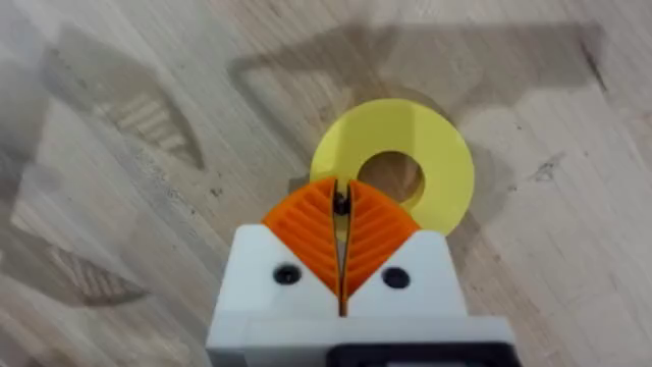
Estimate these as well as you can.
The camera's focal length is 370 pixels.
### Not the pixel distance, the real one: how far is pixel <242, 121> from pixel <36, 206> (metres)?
Approximately 0.153 metres.

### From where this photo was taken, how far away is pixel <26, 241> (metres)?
Approximately 0.251 metres.

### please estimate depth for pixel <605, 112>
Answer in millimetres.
Approximately 200 millimetres.

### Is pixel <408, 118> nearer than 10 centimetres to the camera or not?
No.

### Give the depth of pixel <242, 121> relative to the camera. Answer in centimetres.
Approximately 21.6 centimetres.

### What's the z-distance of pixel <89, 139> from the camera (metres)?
Approximately 0.227 metres.

